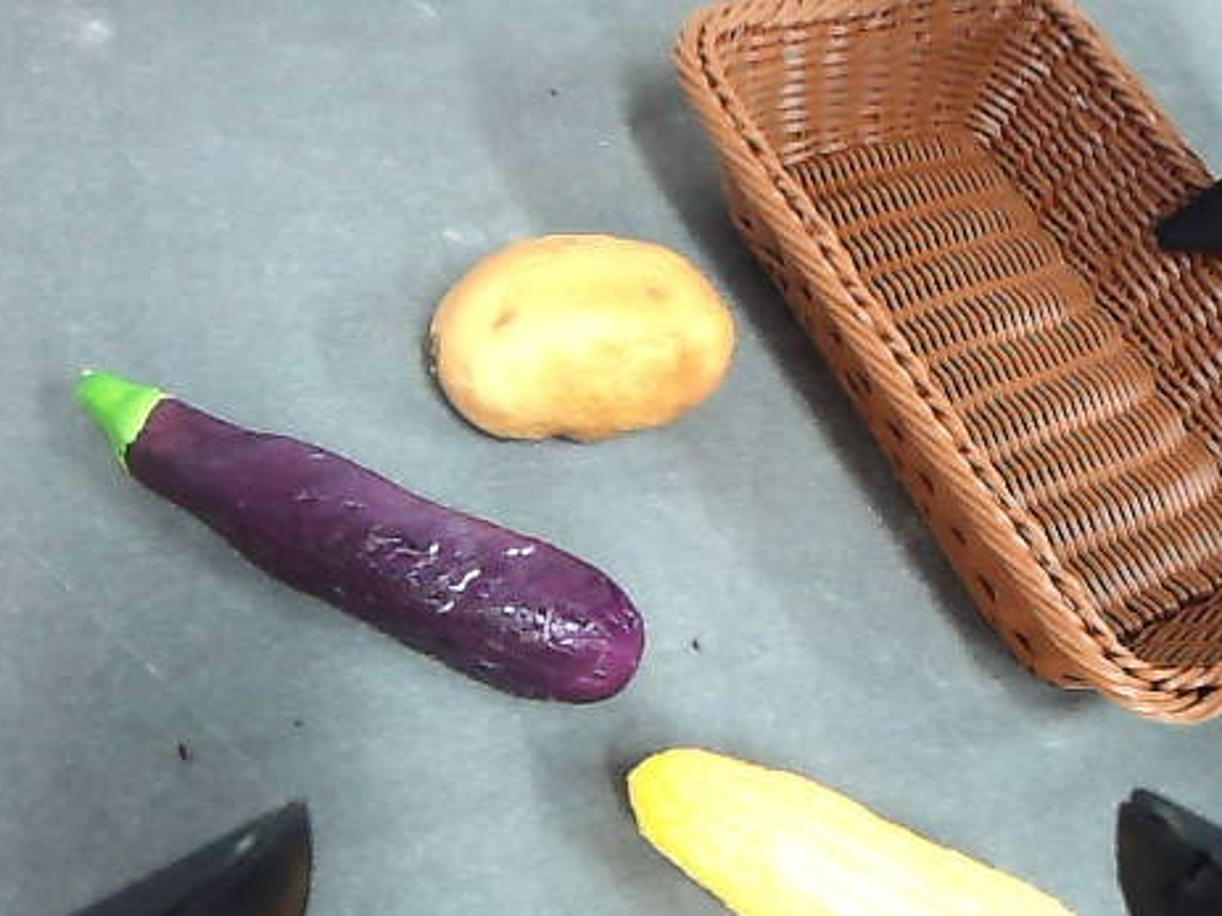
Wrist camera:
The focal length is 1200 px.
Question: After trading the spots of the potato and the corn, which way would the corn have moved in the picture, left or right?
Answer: left

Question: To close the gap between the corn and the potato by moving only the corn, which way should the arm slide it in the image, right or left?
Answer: left

